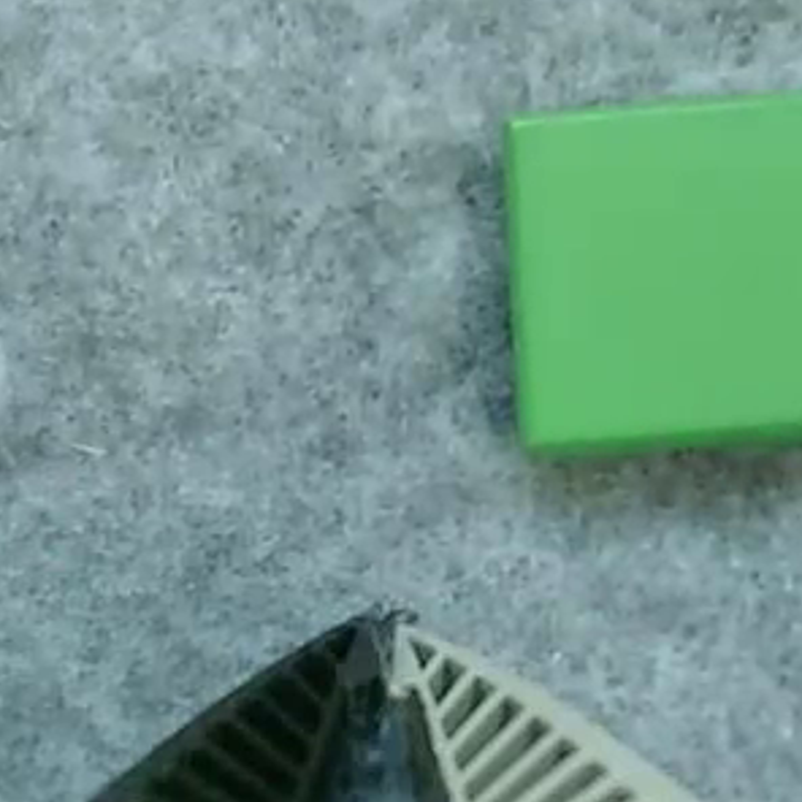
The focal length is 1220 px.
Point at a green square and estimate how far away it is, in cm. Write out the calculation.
Position in the image: (686, 269)
Edges: (680, 95), (697, 445)
Apparent size = sqrt((697 - 680)^2 + (445 - 95)^2) = 350 px
True size ≈ 3.5 cm
Distance from the camera = focal length * true size / apparent size = 1220 * 3.5 / 350 = 12.2 cm
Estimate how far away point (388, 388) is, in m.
0.134
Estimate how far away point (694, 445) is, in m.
0.124
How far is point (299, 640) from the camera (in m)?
0.134
